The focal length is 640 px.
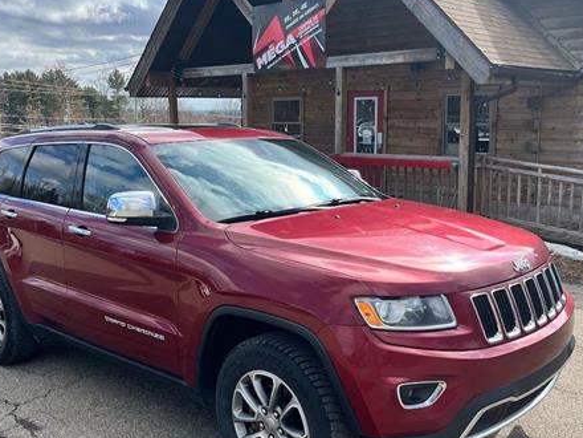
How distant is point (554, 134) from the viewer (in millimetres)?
11192

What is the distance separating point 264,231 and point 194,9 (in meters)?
10.9

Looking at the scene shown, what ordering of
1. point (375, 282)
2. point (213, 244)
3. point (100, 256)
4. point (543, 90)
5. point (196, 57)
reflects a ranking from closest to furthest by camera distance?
point (375, 282)
point (213, 244)
point (100, 256)
point (543, 90)
point (196, 57)

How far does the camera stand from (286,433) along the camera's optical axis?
2.96 meters

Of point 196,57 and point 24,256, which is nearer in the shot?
point 24,256

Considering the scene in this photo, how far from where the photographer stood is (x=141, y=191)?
3.52 meters

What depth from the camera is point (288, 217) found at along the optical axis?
3.52 metres

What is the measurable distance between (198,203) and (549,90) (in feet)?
30.6

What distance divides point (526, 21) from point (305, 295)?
9906mm

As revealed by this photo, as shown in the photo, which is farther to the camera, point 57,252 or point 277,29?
point 277,29

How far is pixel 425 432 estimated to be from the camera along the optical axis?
265 centimetres

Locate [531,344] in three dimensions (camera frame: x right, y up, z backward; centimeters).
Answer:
(109, -57, -293)

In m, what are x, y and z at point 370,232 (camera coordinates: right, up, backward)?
(0.40, -0.07, -3.26)

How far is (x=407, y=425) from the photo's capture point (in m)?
2.64

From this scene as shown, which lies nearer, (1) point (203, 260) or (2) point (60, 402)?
(1) point (203, 260)

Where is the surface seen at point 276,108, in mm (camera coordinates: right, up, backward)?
(-387, 2773, -15951)

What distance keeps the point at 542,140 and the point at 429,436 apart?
9.79 m

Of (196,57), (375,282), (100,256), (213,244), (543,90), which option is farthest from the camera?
(196,57)

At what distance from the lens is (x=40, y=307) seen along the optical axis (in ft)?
14.3

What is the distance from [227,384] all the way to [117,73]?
70830mm

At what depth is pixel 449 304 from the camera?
8.92 feet

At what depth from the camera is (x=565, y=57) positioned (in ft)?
35.1

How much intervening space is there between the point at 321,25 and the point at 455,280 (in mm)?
8932
